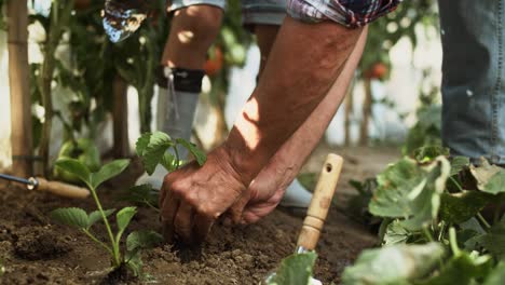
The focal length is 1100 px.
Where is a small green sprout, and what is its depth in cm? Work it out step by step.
Pixel: (104, 214)
Edges: (67, 159), (141, 272)
Span in pixels = sqrt((141 - 67)^2 + (272 - 159)^2) = 135 px
Real span: about 16.4 cm
Depth = focal length * real span / span in pixels = 1100 * 16.4 / 135 = 133.6 cm
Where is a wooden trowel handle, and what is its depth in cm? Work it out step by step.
Pixel: (321, 202)
Edges: (304, 248), (336, 154)
Span in pixels = sqrt((336 - 304)^2 + (248 - 154)^2) = 99 px
Real span: about 12.3 cm
Depth = focal length * real span / span in pixels = 1100 * 12.3 / 99 = 136.7 cm
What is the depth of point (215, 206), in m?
1.357
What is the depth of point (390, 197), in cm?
116.8
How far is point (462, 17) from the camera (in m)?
1.705
